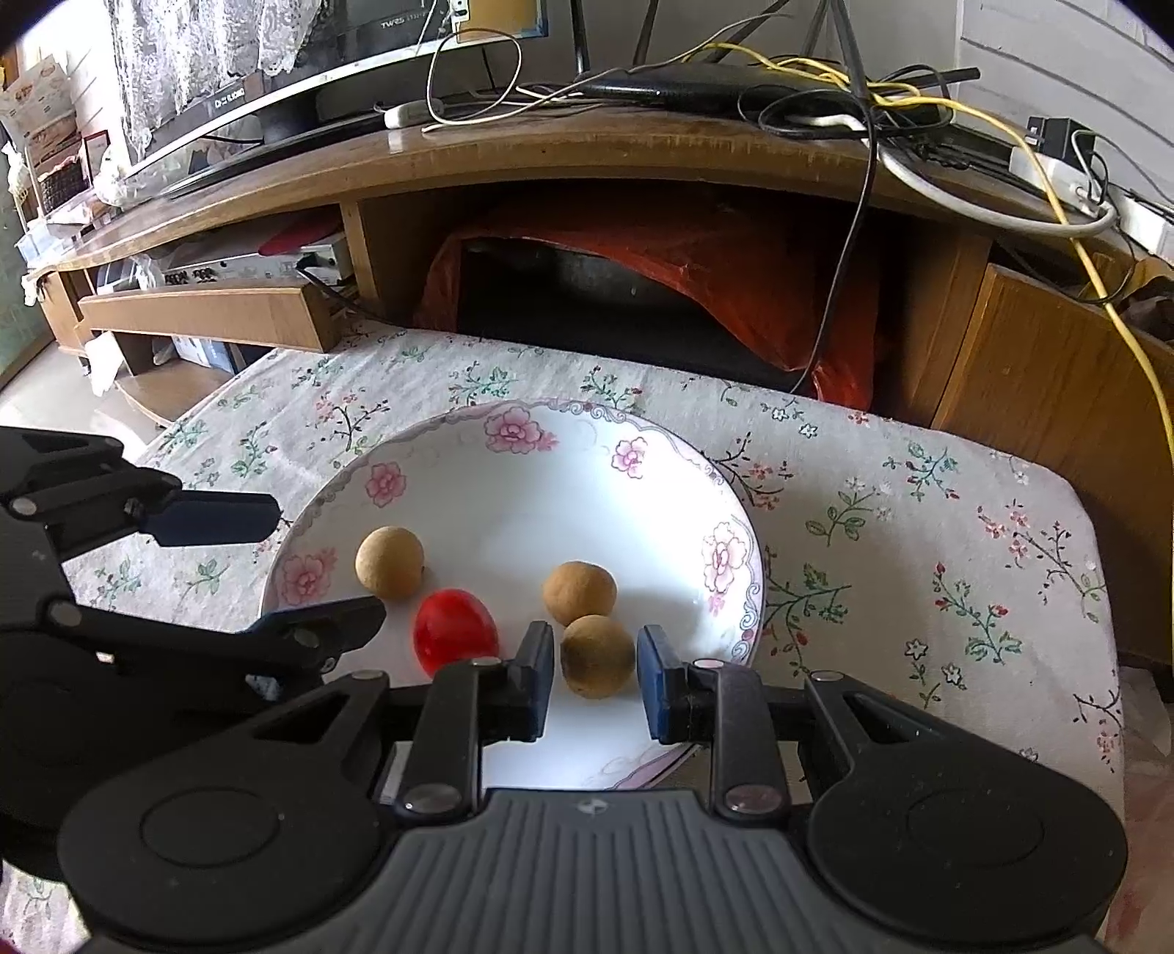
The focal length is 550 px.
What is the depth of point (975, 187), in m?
0.197
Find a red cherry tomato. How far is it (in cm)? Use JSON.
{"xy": [454, 627], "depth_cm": 16.9}
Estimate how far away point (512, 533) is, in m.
0.228
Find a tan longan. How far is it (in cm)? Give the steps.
Location: (596, 647)
Edges: (598, 615), (598, 698)
Size in the image = 698 - 615 = 83 px
Physical size ≈ 2.7 cm
Depth = focal length · physical size / size in the image = 550 · 2.7 / 83 = 17.9 cm
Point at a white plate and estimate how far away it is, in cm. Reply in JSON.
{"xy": [507, 492], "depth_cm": 23.9}
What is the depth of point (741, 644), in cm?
15.7
